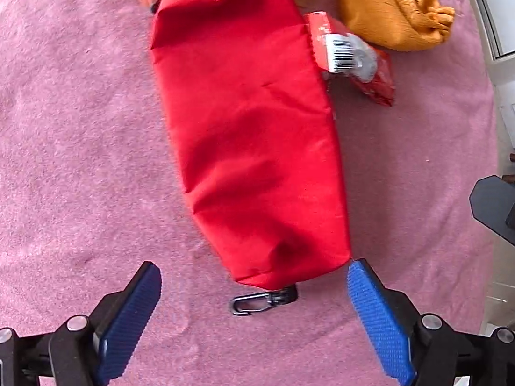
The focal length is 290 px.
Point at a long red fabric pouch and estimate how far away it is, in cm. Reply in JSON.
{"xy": [248, 121], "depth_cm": 15.6}
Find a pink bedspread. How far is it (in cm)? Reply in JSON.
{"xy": [19, 167], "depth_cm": 14.5}
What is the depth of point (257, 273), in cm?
15.0
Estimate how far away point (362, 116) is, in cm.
20.7
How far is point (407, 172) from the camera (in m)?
0.220
